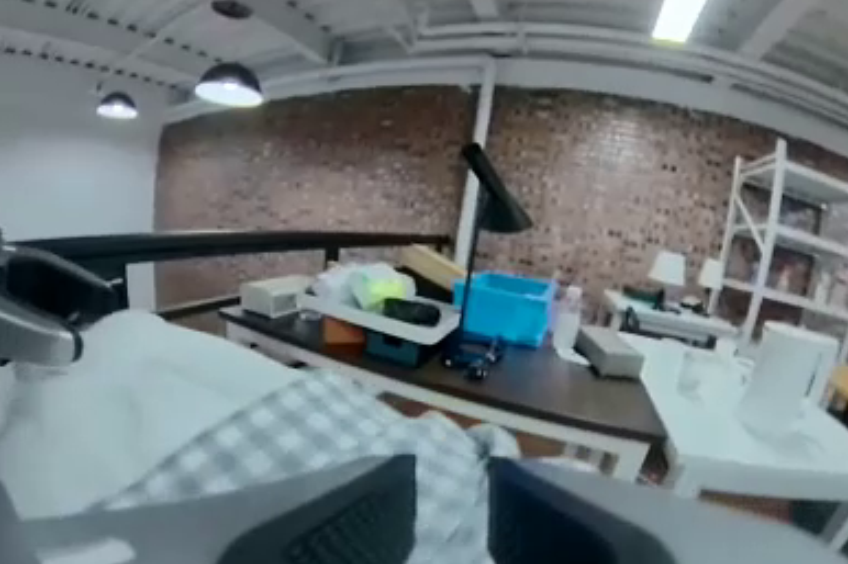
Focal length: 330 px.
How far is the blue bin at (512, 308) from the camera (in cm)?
98.2
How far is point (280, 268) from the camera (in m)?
3.77
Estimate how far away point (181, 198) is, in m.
4.38
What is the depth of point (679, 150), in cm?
222.3
